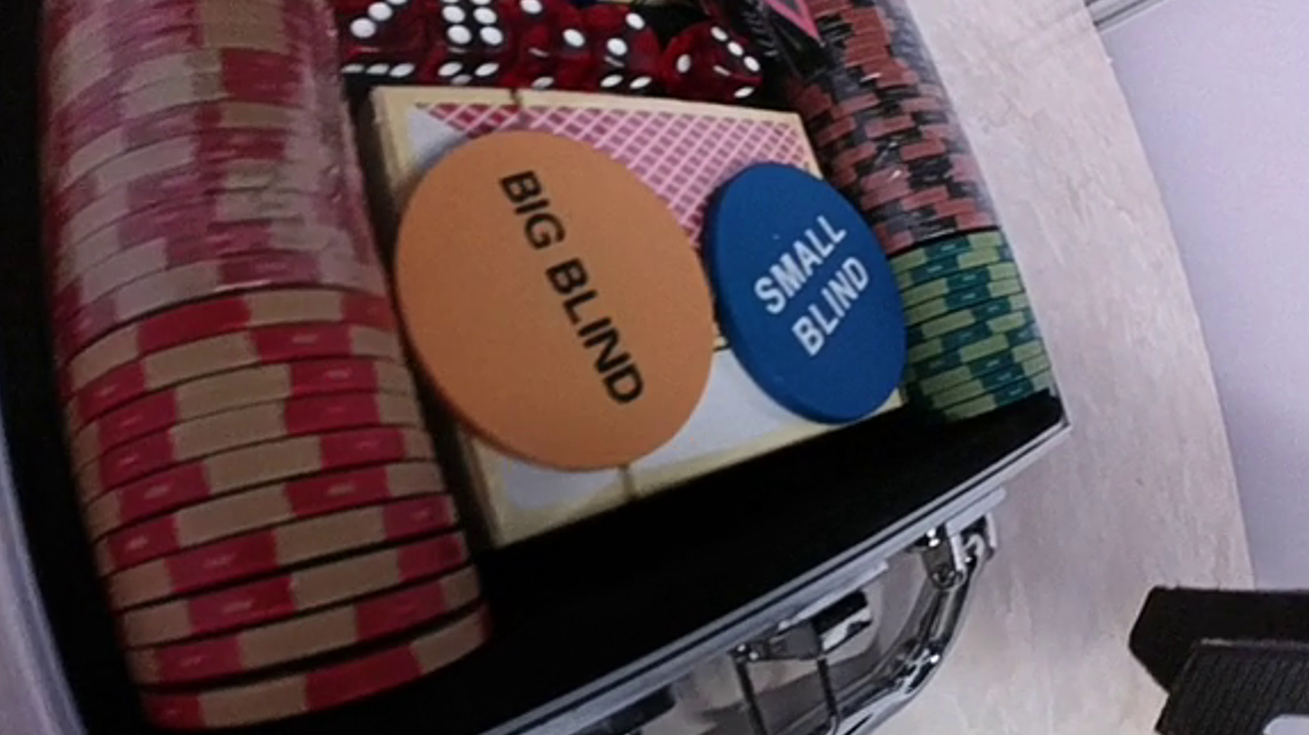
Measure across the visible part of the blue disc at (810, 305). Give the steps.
True span ≈ 4.7 cm
Edge pixels: (743, 171), (865, 415)
Span in the image = sqrt((865 - 743)^2 + (415 - 171)^2) = 273 px
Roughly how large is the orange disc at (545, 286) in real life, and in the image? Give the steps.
True span ≈ 4.8 cm
Edge pixels: (454, 150), (654, 450)
Span in the image = sqrt((654 - 454)^2 + (450 - 150)^2) = 361 px
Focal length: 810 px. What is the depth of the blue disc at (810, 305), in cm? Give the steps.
Distance from the camera = focal length * true span / span in the image = 810 * 4.7 / 273 = 13.9 cm
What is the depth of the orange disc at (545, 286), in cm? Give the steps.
Distance from the camera = focal length * true span / span in the image = 810 * 4.8 / 361 = 10.8 cm
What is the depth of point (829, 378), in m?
0.134
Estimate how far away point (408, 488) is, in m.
0.071
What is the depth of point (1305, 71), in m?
0.429
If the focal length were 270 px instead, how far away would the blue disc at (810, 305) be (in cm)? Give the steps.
Distance from the camera = focal length * true span / span in the image = 270 * 4.7 / 273 = 4.6 cm
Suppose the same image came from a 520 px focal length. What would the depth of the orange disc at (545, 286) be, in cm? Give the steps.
Distance from the camera = focal length * true span / span in the image = 520 * 4.8 / 361 = 6.9 cm
